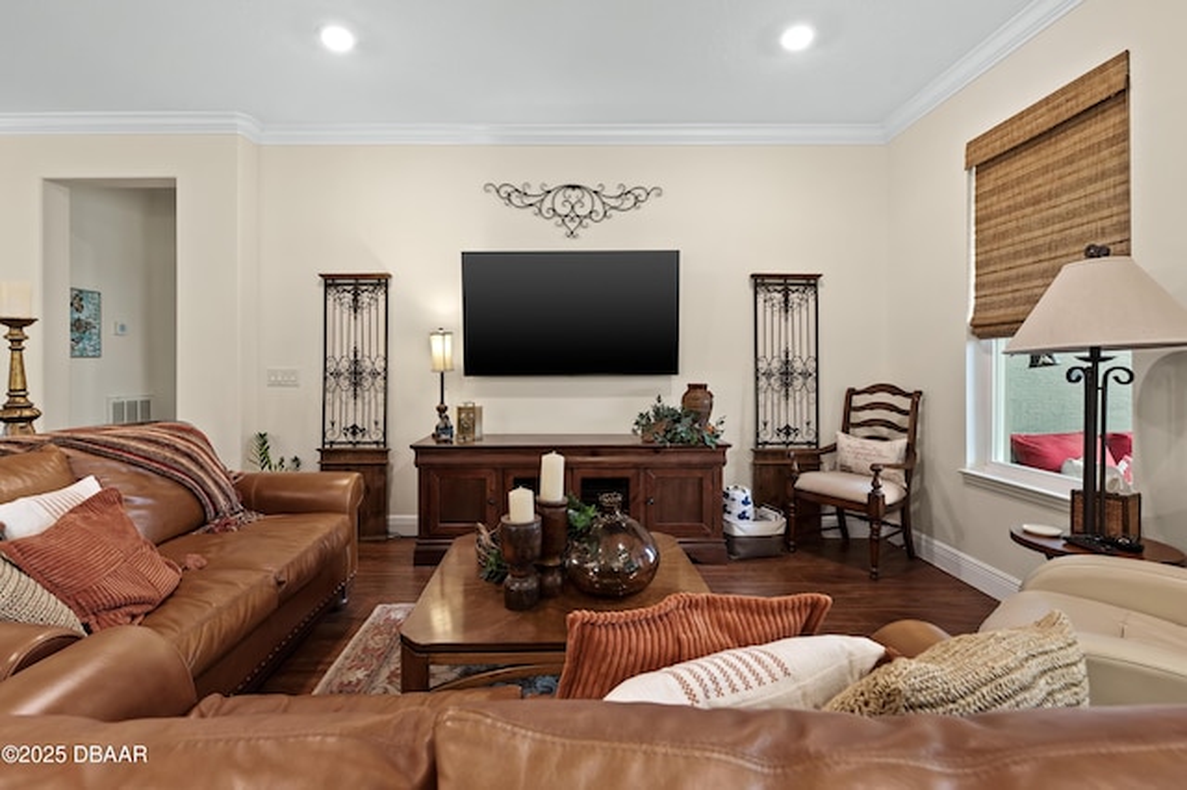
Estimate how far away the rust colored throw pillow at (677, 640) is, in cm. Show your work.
Edge pixels: (564, 657), (828, 612)
True size ≈ 38.5 cm
Apparent size = √((828 − 564)² + (657 − 612)²) = 268 px
Focal length ≈ 570 px
Distance from the camera = focal length × true size ÷ apparent size = 570 × 38.5 ÷ 268 = 81.9 cm
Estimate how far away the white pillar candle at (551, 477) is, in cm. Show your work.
Edge pixels: (551, 451), (551, 502)
True size ≈ 15.6 cm
Apparent size = 502 − 451 = 51 px
Distance from the camera = focal length × true size ÷ apparent size = 570 × 15.6 ÷ 51 = 174.4 cm
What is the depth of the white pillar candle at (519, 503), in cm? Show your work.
Edge pixels: (521, 486), (521, 524)
True size ≈ 10.9 cm
Apparent size = 524 − 486 = 38 px
Distance from the camera = focal length × true size ÷ apparent size = 570 × 10.9 ÷ 38 = 163.5 cm
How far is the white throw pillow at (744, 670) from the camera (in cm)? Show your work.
Edge pixels: (607, 694), (873, 668)
True size ≈ 34.1 cm
Apparent size = √((873 − 607)² + (694 − 668)²) = 267 px
Distance from the camera = focal length × true size ÷ apparent size = 570 × 34.1 ÷ 267 = 72.8 cm
